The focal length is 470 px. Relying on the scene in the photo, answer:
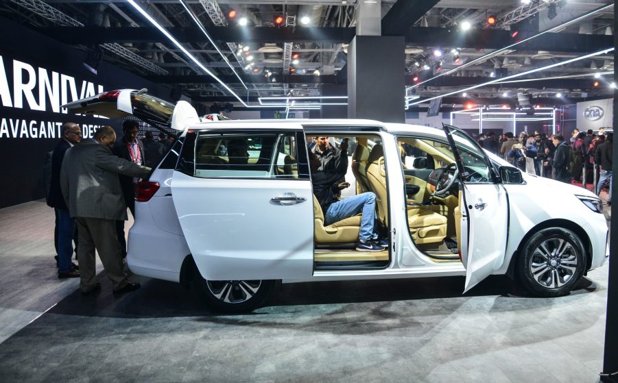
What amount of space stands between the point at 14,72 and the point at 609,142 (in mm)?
11963

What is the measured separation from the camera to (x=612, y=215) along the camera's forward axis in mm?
2391

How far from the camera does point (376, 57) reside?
355 inches

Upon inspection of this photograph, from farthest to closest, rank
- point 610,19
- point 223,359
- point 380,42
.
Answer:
point 610,19, point 380,42, point 223,359

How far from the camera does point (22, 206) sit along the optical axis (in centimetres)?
987

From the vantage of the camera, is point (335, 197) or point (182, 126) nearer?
point (182, 126)

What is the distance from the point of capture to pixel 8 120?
9242mm

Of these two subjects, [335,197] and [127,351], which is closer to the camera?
[127,351]

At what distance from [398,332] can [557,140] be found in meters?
9.37

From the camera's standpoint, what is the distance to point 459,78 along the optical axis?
765 inches

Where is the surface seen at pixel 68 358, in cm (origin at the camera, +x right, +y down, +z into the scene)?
(-157, 109, 306)

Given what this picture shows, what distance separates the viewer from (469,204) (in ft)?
11.1

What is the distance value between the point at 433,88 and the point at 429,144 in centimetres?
1886

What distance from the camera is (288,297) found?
4184 mm

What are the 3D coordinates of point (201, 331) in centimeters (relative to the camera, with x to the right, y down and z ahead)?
(-79, 103, 346)

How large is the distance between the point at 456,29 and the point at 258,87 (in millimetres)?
13800

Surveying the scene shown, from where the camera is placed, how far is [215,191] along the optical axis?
3.42m

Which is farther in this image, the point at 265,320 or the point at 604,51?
the point at 604,51

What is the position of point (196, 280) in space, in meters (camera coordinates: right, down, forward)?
(-0.89, 0.70, 3.69)

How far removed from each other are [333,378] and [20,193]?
9.89 meters

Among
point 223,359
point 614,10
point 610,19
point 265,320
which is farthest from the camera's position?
point 610,19

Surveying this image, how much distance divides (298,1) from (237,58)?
486 centimetres

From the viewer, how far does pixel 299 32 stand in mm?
10492
